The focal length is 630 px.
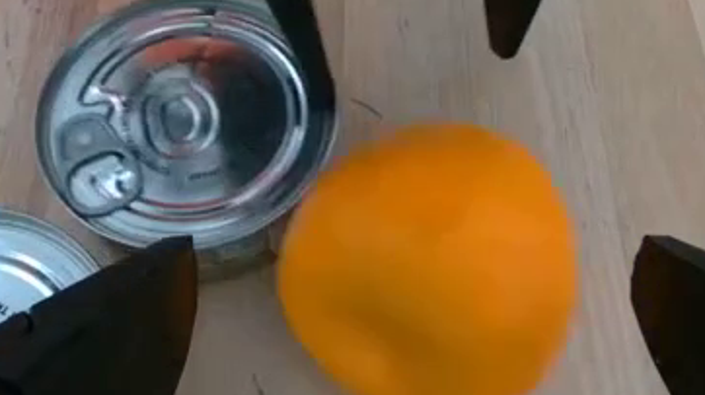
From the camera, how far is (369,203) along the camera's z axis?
0.474 feet

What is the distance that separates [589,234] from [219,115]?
126mm

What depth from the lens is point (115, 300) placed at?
0.079 m

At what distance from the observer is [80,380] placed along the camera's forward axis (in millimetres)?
71

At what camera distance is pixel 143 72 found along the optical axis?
0.192 meters

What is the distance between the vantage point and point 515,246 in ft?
0.451

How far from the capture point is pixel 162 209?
0.182m

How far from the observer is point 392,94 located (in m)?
0.225

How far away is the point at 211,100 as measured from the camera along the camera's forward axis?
0.193 m

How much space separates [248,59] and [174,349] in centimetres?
12.1

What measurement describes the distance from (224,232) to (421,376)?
0.238ft

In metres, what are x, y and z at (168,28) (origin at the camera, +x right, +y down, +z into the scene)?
(-0.058, -0.054, 0.196)

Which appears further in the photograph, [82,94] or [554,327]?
[82,94]

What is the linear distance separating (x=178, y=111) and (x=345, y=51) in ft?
0.233

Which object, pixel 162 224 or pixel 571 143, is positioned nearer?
pixel 162 224

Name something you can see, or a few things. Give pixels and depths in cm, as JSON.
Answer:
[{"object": "orange", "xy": [429, 275], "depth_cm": 13.6}]

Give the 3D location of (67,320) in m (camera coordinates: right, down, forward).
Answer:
(-0.033, 0.014, 0.073)

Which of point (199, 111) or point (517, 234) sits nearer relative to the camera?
point (517, 234)
